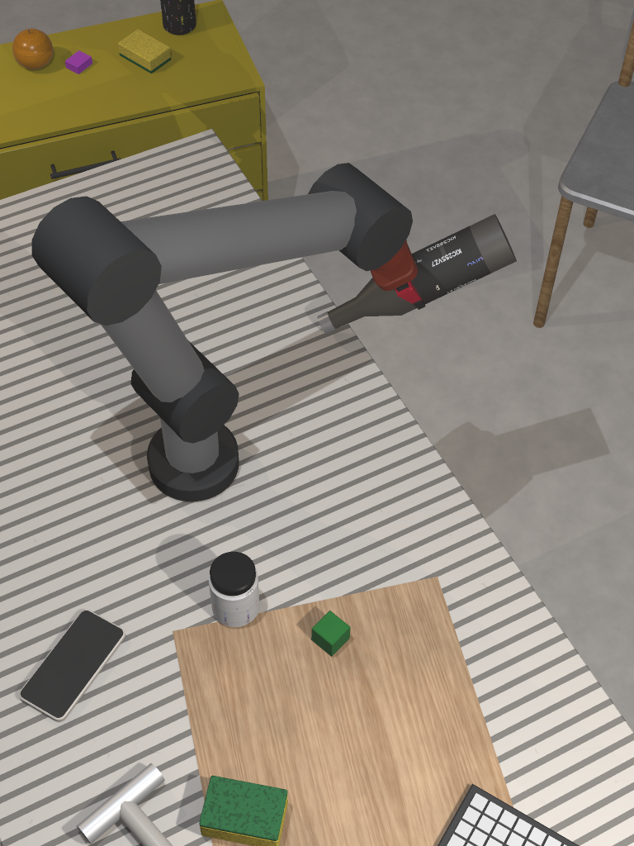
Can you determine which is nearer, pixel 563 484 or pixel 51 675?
pixel 51 675

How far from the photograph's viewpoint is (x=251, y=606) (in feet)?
5.311

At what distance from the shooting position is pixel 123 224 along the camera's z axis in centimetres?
138.1

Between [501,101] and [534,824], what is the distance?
2.564 meters

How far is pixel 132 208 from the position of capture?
209.6cm

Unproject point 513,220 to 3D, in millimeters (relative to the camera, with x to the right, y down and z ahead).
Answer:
(515, -532, 3354)

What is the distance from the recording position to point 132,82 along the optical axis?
2612 mm

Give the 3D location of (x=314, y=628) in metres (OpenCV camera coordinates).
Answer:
(-0.003, 0.259, 1.612)

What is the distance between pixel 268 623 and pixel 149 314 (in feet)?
1.490

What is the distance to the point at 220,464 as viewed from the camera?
5.766 feet

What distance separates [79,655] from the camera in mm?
1617

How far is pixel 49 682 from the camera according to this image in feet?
5.234

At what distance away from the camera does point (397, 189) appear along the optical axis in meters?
3.418

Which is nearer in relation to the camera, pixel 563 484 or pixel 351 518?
pixel 351 518

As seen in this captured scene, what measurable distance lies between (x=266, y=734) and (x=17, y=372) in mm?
679

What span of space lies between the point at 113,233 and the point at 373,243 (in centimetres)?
39.0

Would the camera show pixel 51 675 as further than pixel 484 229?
No
